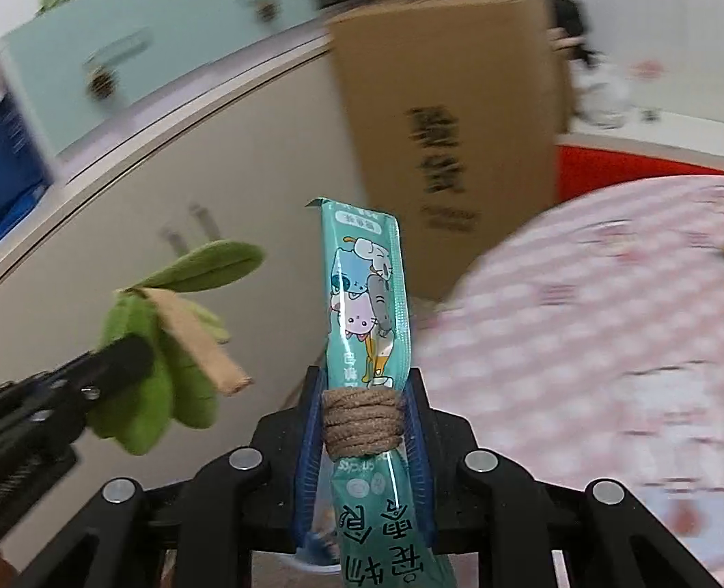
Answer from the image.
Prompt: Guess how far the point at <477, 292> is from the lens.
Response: 27.4 centimetres.

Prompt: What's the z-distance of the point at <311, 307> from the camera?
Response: 103.7 centimetres.

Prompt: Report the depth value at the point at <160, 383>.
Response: 15.3 centimetres.

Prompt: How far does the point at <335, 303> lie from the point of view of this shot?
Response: 12.6 centimetres.

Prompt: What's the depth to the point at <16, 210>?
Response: 53.1 centimetres.

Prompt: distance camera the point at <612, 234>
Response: 28.1 centimetres.

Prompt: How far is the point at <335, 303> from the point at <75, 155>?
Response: 69.2 centimetres.

